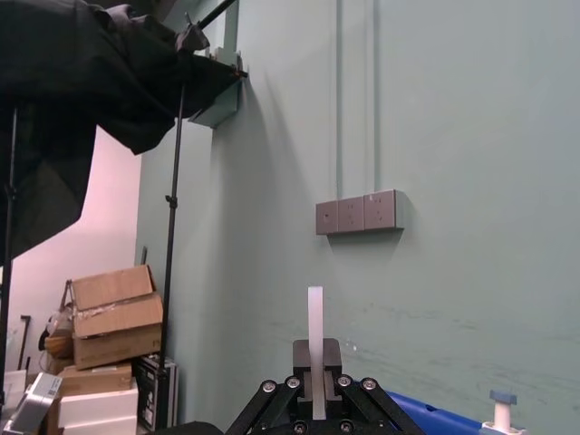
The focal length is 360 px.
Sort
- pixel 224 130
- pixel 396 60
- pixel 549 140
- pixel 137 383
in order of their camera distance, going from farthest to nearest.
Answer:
pixel 137 383 → pixel 224 130 → pixel 396 60 → pixel 549 140

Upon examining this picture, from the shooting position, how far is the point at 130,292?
5.845 ft

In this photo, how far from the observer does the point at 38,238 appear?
44.63 inches

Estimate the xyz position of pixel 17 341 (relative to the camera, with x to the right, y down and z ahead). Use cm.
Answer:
(-168.7, 72.2, 216.3)

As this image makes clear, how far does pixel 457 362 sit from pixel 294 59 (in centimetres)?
101.5

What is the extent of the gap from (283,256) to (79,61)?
840mm

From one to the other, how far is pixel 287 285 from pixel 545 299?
69.4cm

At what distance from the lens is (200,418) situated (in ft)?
4.965

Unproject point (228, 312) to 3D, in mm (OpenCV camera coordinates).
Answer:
(-253, 349, 1399)

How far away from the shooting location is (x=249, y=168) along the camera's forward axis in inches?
53.66

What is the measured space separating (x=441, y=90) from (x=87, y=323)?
5.616 ft

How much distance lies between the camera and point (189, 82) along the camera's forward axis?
1.259m

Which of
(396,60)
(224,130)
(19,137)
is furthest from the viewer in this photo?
(224,130)

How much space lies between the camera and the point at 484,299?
656 millimetres

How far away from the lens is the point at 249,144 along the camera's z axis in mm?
1377

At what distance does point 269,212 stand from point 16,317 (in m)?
2.002

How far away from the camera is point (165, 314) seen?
3.947ft

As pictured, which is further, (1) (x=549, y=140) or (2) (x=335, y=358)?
(1) (x=549, y=140)

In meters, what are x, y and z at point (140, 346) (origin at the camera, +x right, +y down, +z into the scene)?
(-0.765, 0.619, 1.778)

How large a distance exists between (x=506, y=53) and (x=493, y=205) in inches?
11.20

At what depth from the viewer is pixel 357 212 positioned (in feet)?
2.862

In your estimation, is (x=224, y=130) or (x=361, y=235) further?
(x=224, y=130)
